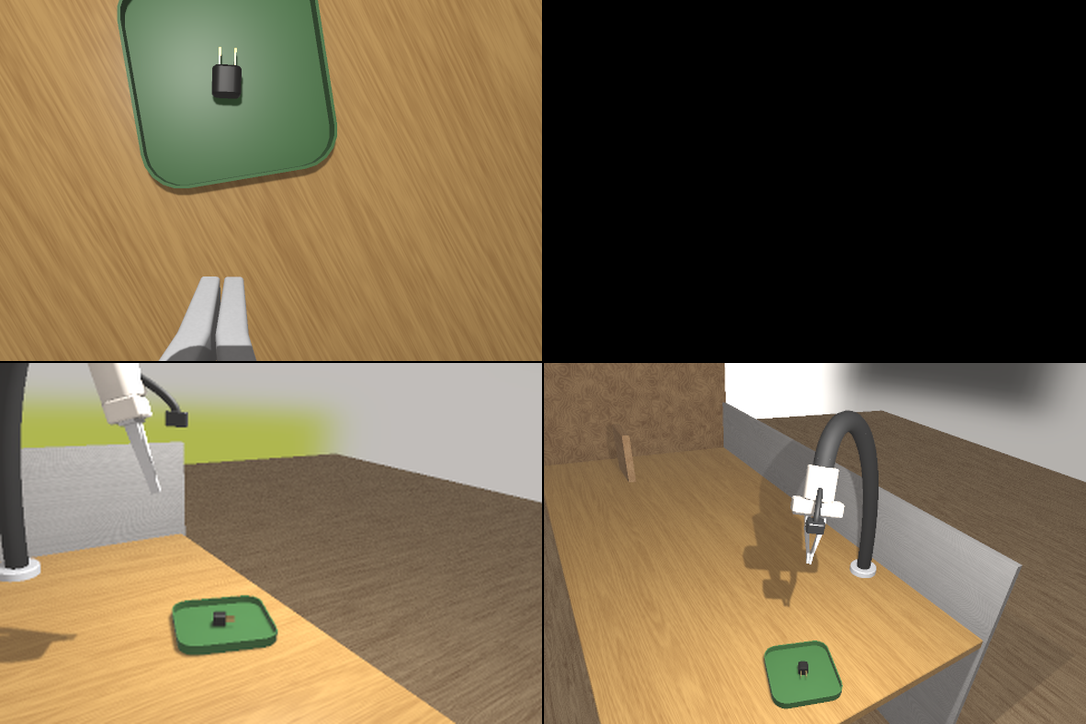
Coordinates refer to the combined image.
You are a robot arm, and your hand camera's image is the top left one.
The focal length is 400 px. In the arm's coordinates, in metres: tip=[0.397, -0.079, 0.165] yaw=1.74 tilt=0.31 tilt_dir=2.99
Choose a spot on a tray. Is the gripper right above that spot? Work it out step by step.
Tray: pixel (270, 57)
Where the gripper would land: (221, 207)
Gap right in the image ≈ 0.041 m
Gap up in the image ≈ 0.130 m
Image right, in the arm's axes = (cos(yaw), sin(yaw)) = (cos(1.74), sin(1.74)) = (-0.168, 0.986)
Image up, in the arm's axes = (-sin(yaw), cos(yaw)) = (-0.986, -0.168)
Move = gap right × image right + gap up × image up = 0.041 × (-0.168, 0.986) + 0.130 × (-0.986, -0.168) = (-0.135, 0.019) m
Goal = tip + move = (0.397, -0.079) + (-0.135, 0.019) = (0.262, -0.060) m
Distance to move = √((-0.135)² + 0.019²) = 0.136 m
Lined up (within 0.02 m)? 0.136 ≥ 0.02, so no
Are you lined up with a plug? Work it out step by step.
Plug: pixel (226, 79)
Where the gripper would land: (221, 207)
Gap right in the image ≈ 0.003 m
Gap up in the image ≈ 0.105 m
Image right, in the arm's axes = (cos(yaw), sin(yaw)) = (cos(1.74), sin(1.74)) = (-0.168, 0.986)
Image up, in the arm's axes = (-sin(yaw), cos(yaw)) = (-0.986, -0.168)
Move = gap right × image right + gap up × image up = 0.003 × (-0.168, 0.986) + 0.105 × (-0.986, -0.168) = (-0.104, -0.015) m
Goal = tip + move = (0.397, -0.079) + (-0.104, -0.015) = (0.293, -0.094) m
Distance to move = √((-0.104)² + (-0.015)²) = 0.105 m
Lined up (within 0.02 m)? 0.105 ≥ 0.02, so no
